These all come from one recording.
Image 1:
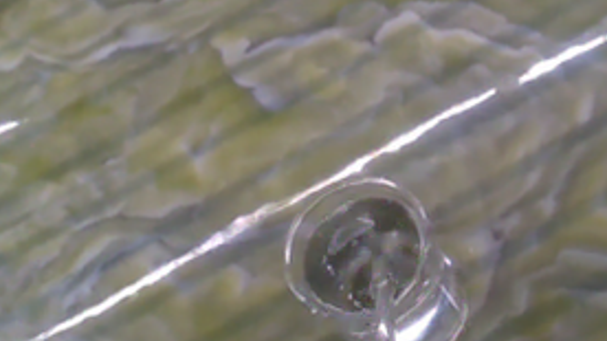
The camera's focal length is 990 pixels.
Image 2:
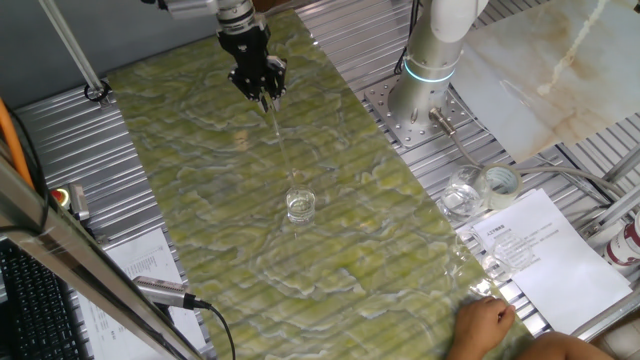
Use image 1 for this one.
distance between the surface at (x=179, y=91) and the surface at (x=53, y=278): 139 millimetres
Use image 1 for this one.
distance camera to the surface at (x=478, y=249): 523 millimetres
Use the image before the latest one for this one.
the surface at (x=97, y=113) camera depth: 664 millimetres
